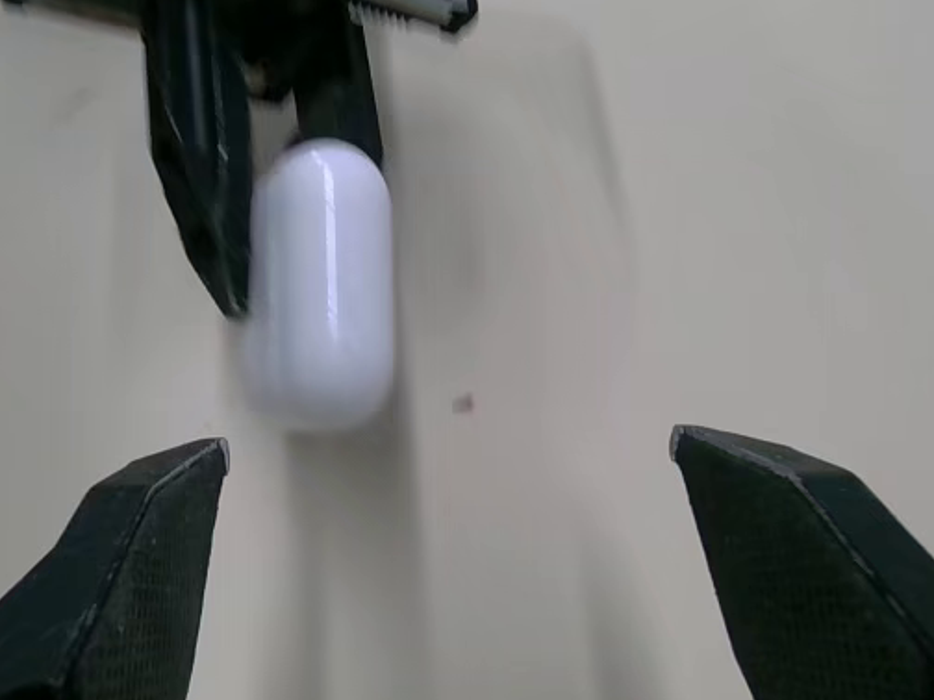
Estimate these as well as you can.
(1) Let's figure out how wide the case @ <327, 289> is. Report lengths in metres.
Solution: Around 0.028 metres across.
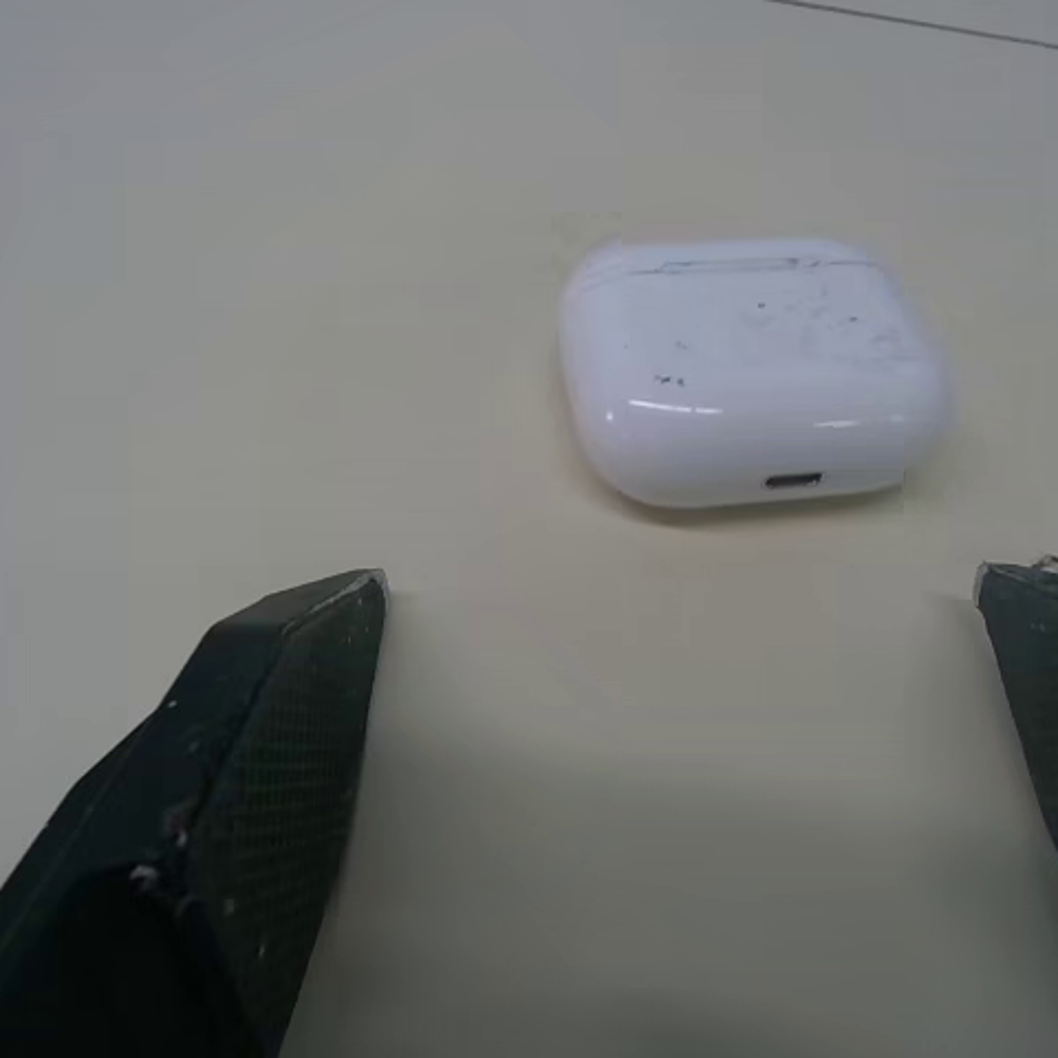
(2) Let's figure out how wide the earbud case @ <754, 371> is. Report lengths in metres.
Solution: Around 0.048 metres across.
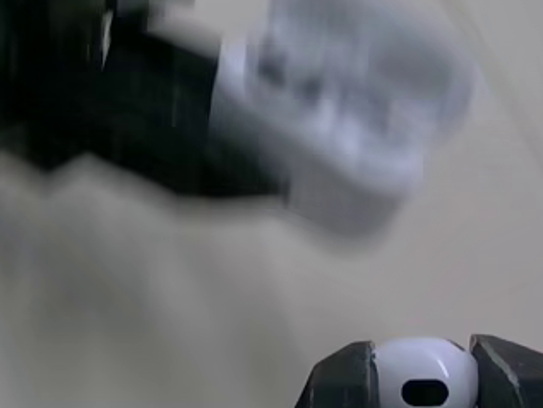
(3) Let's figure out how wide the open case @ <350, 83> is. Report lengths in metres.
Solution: Around 0.047 metres across.
